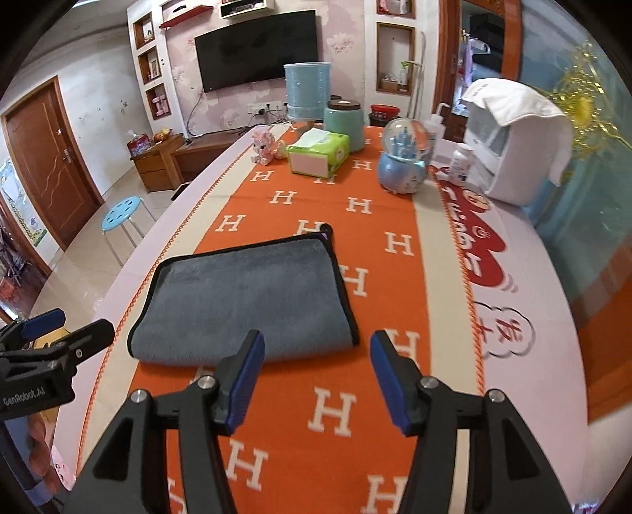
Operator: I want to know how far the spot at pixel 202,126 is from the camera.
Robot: 77.7 in from the camera.
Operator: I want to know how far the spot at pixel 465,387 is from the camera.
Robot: 8.8 in from the camera.
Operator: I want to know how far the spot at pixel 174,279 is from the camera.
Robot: 13.1 in from the camera.
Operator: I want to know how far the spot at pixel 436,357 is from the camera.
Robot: 9.9 in from the camera.
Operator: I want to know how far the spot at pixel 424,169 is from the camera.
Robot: 16.7 in from the camera.
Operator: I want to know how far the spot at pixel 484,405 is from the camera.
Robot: 2.4 in from the camera.
